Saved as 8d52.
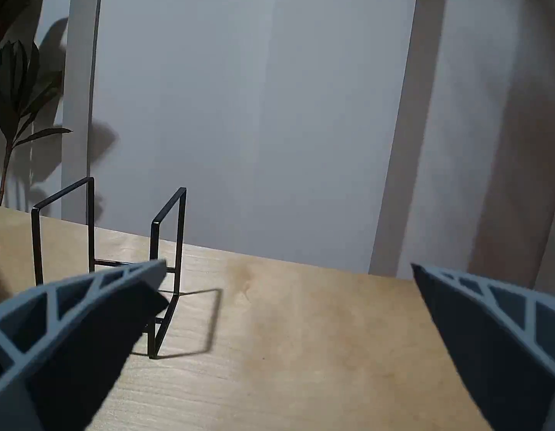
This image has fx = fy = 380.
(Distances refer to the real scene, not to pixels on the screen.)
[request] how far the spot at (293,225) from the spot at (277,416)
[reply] 3.7 ft
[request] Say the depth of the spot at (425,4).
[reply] 4.3 ft
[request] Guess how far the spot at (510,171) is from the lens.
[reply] 4.8 ft
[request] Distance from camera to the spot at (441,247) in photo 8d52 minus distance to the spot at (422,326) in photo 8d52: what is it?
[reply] 3.7 ft
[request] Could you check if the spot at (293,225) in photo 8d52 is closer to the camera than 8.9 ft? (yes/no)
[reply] Yes
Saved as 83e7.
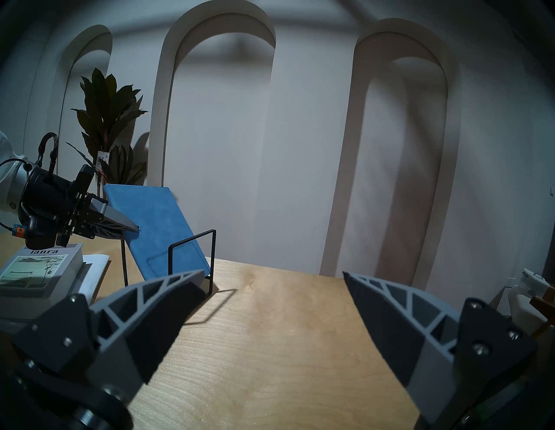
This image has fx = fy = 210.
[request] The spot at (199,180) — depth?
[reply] 5.2 ft
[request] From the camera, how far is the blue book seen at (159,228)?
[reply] 1.2 ft
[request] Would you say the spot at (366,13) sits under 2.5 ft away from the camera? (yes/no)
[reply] No
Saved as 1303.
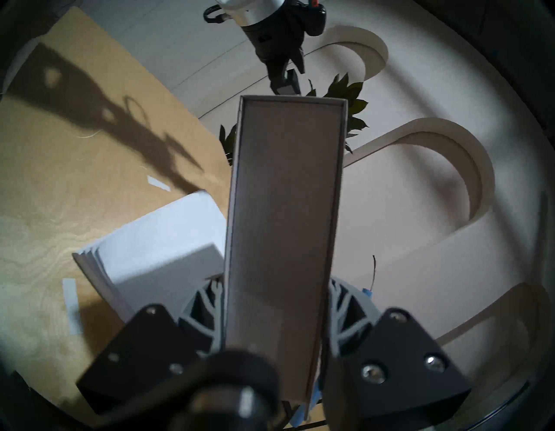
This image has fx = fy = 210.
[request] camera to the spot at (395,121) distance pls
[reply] 4.6 ft
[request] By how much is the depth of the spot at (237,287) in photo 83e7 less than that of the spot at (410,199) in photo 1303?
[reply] 3.2 ft
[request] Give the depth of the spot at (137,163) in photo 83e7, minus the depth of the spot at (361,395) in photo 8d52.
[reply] 3.1 ft
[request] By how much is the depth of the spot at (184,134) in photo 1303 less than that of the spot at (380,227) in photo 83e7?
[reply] 3.4 ft
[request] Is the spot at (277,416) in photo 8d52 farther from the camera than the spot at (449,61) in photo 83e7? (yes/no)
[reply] No
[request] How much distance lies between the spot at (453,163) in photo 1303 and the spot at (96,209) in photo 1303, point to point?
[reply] 6.4 ft
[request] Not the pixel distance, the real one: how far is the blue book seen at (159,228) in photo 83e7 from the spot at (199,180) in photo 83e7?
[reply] 4.3 ft
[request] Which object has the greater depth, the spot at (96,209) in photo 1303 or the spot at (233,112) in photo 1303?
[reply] The spot at (233,112) in photo 1303
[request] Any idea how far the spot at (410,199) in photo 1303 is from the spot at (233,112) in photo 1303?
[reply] 5.8 ft
